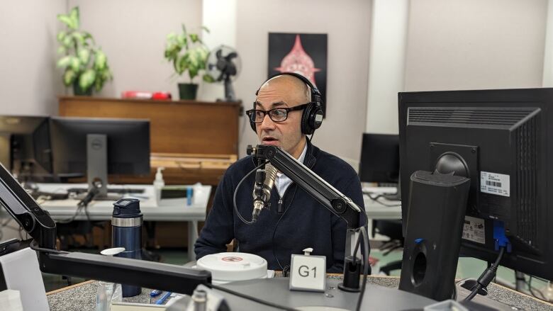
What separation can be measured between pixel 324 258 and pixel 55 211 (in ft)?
7.52

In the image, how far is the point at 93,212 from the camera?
286 centimetres

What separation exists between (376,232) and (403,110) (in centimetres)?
267

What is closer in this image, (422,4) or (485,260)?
(485,260)

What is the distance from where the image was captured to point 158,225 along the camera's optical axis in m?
4.58

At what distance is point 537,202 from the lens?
993mm

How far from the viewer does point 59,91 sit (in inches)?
213

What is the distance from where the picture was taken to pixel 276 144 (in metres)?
1.74

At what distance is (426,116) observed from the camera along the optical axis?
1.19 meters

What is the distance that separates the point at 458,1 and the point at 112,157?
3778mm

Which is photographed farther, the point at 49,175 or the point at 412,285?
the point at 49,175

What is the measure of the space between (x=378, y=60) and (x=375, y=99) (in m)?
0.43

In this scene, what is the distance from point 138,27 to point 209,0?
879mm

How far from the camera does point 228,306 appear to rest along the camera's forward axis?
70cm

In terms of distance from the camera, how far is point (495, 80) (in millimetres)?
5059

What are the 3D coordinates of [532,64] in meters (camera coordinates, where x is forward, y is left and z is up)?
(5.04, -2.60, 0.93)

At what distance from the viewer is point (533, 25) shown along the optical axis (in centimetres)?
500

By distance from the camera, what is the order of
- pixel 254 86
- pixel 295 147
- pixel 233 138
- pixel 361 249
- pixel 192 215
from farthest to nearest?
pixel 254 86 > pixel 233 138 > pixel 192 215 > pixel 295 147 > pixel 361 249

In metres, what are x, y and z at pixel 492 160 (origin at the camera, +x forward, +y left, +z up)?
(1.04, -0.45, -0.01)

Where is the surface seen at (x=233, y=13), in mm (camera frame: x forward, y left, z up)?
(5391, 466, 1539)

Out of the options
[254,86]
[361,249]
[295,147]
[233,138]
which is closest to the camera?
[361,249]

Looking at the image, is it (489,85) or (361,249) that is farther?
(489,85)

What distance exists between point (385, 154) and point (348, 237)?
2381 millimetres
